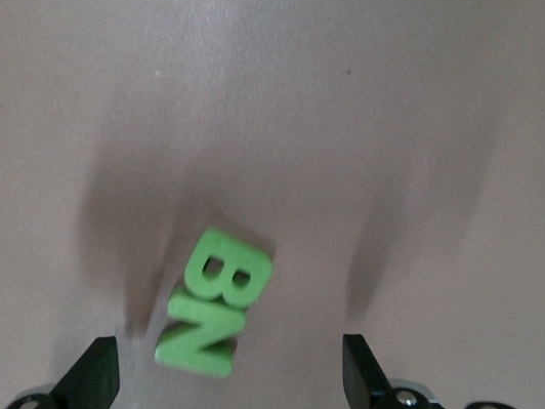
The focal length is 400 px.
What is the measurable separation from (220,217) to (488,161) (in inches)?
4.38

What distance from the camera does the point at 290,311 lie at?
167mm

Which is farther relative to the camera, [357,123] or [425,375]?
[425,375]

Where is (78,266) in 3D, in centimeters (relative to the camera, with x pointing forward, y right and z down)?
(15.5, -7.7, 2.4)

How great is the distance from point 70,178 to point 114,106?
0.108 ft

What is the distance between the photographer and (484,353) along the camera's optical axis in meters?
0.180

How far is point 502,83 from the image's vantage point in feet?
0.523

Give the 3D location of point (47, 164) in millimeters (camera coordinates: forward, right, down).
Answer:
(147, -86, -15)

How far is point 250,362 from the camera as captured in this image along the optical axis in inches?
6.66

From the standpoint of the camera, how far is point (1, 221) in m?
0.149

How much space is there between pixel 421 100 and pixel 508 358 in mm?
122

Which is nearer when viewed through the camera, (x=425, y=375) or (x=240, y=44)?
(x=240, y=44)

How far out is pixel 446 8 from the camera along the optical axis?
0.152m

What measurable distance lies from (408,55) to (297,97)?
1.81 inches

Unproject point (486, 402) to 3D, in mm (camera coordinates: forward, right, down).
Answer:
(104, 55, 51)

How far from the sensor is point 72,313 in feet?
0.517

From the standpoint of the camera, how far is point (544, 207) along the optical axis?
0.170 meters

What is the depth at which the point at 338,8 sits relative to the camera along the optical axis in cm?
14.8

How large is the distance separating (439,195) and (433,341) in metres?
0.065

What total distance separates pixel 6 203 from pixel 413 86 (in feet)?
0.538
